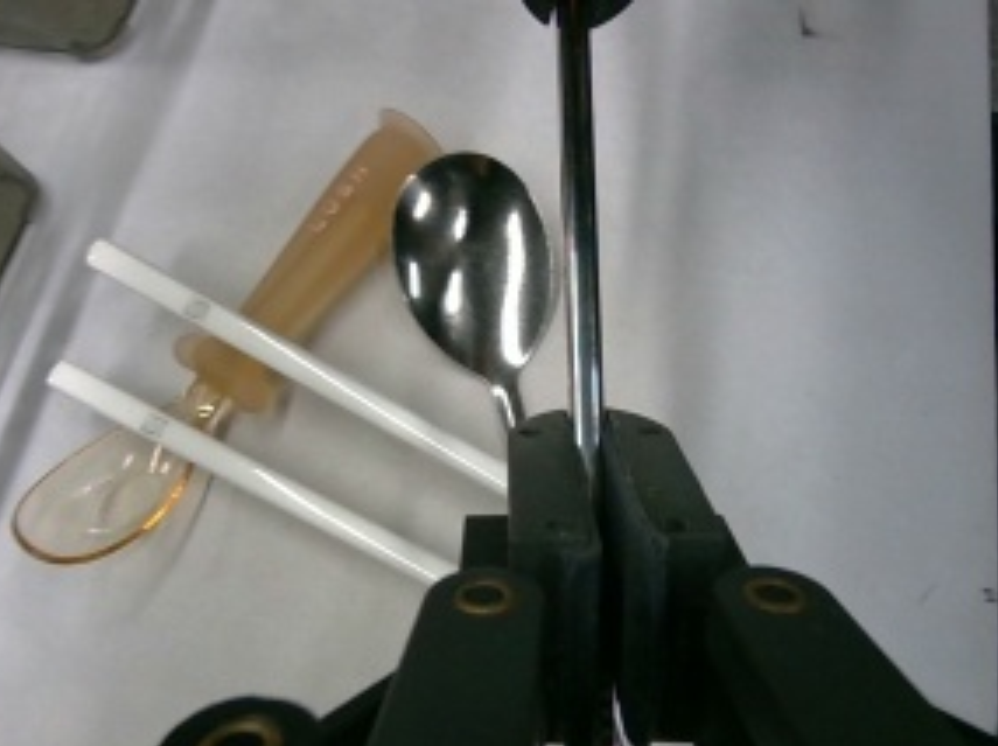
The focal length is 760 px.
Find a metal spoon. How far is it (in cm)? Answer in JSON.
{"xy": [467, 222], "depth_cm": 16.8}
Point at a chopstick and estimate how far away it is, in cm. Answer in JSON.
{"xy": [120, 267], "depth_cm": 17.0}
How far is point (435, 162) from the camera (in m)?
0.170
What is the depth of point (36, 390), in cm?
18.8
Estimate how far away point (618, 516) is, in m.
0.088
